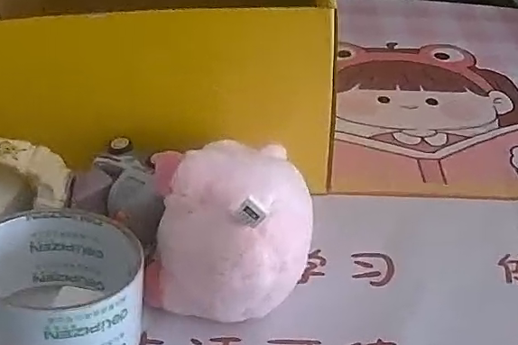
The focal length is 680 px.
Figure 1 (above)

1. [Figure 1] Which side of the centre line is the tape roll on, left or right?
left
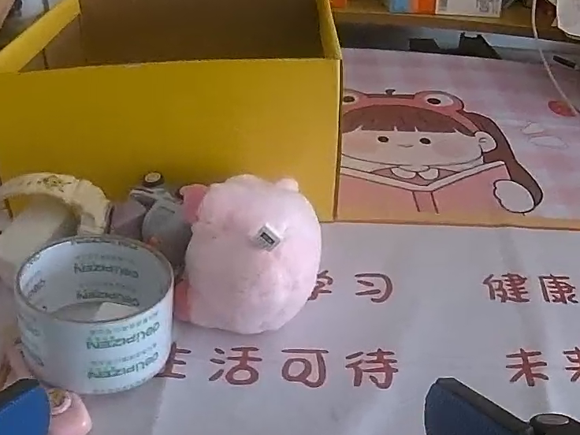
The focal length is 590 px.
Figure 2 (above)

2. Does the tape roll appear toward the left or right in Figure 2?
left
